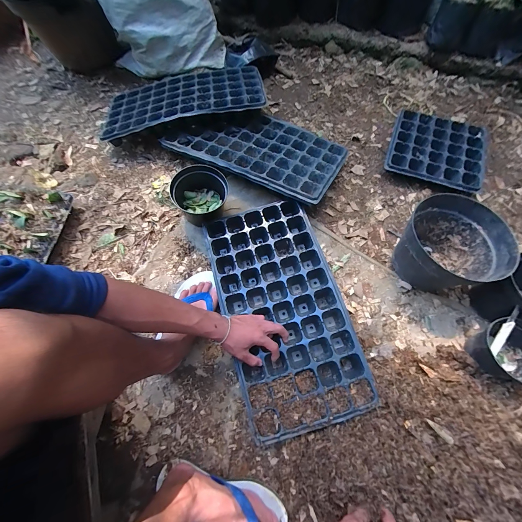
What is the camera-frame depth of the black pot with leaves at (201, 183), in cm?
69.3
